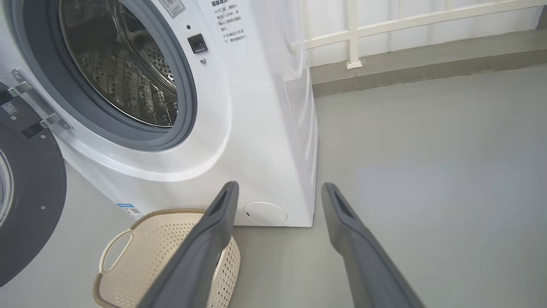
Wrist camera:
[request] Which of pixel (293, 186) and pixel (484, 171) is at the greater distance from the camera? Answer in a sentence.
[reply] It's pixel (484, 171).
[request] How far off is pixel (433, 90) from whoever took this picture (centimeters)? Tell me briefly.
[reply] Approximately 83 centimeters.
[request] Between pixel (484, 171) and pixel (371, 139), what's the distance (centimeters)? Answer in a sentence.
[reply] I'd say 30 centimeters.
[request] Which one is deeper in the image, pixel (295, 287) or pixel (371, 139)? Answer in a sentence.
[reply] The more distant is pixel (371, 139).
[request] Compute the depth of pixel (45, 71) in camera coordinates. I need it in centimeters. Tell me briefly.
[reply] Around 37 centimeters.
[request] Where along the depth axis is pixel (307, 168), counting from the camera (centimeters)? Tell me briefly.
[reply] Roughly 49 centimeters from the viewpoint.
